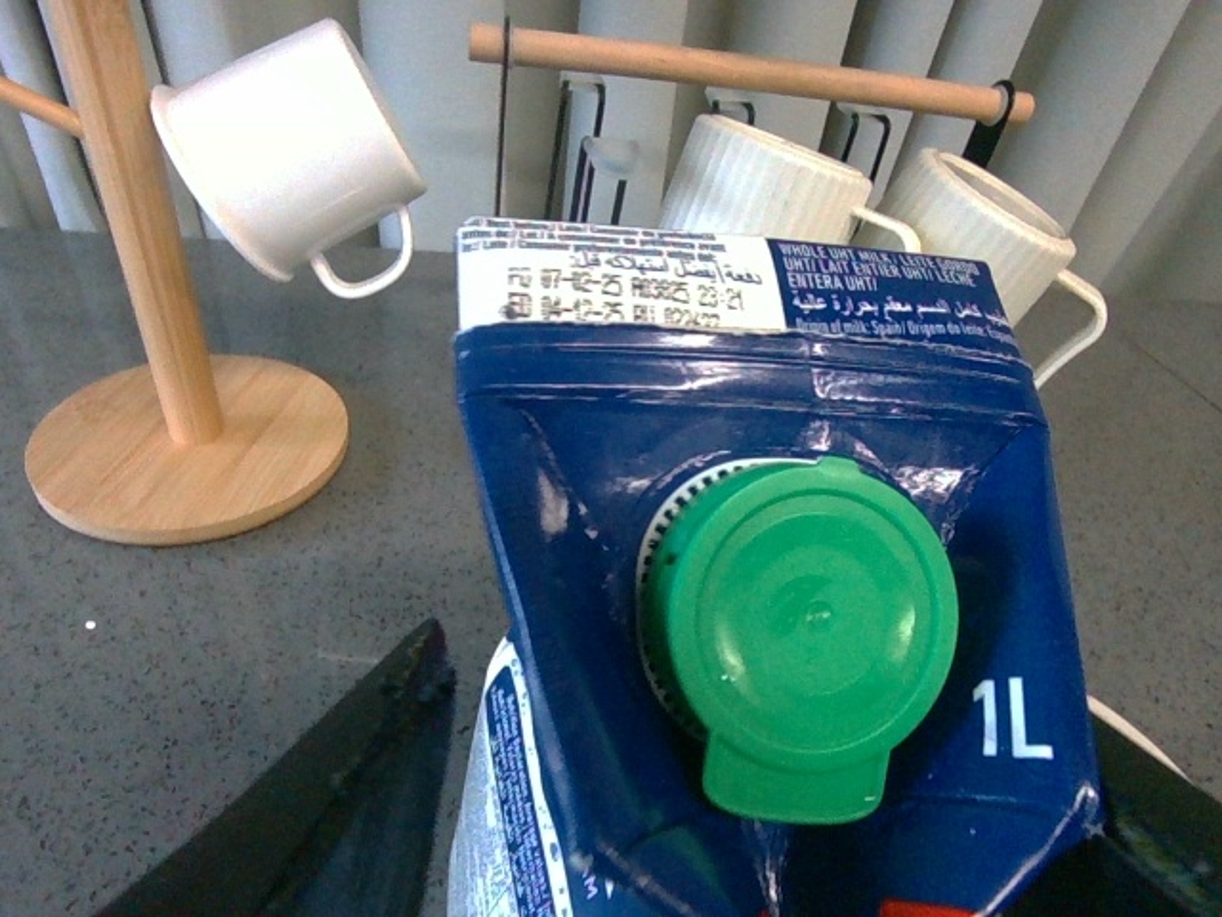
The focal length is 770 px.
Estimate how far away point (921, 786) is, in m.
0.072
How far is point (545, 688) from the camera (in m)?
0.065
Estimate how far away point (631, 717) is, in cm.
6.6
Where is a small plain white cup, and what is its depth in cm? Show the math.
Location: (289, 149)
Edges: (211, 217), (394, 125)
Apparent size = sqrt((394 - 211)^2 + (217 - 125)^2) = 205 px
Real size: about 6.7 cm
Distance from the camera = focal length * real size / apparent size = 770 * 6.7 / 205 = 25.2 cm
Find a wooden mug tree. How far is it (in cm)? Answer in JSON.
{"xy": [161, 365], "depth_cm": 30.3}
